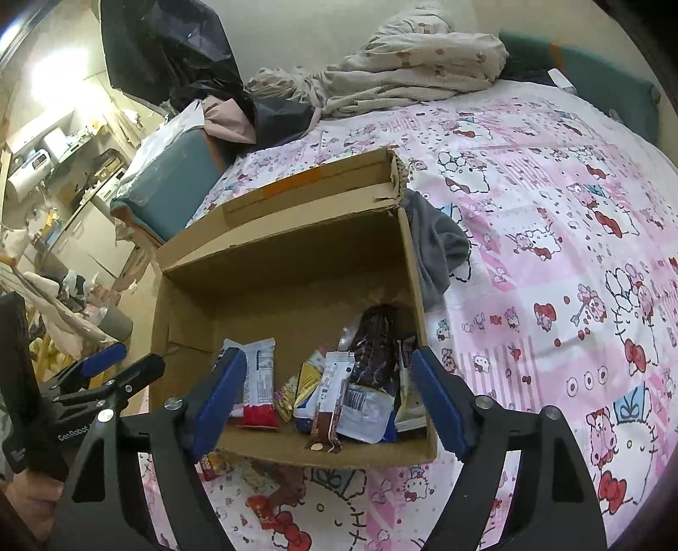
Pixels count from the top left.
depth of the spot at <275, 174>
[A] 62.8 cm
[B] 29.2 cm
[A] 62.8 cm
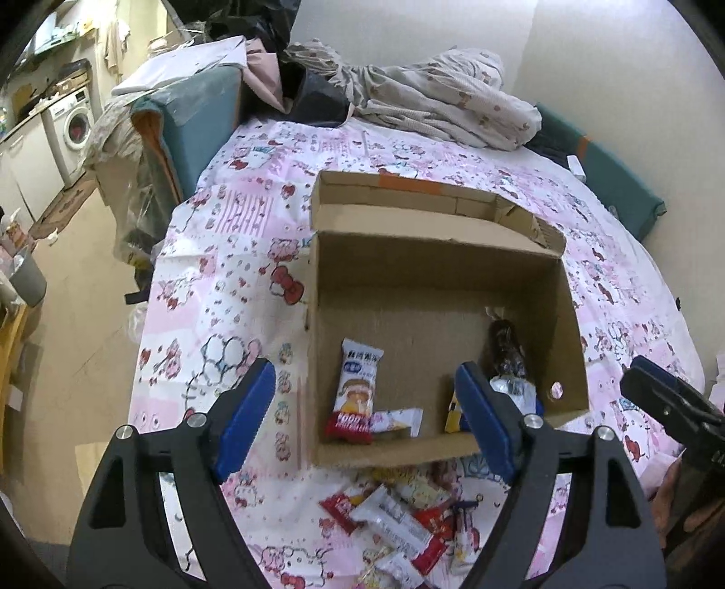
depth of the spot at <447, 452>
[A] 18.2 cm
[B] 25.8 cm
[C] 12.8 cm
[A] 18.2 cm
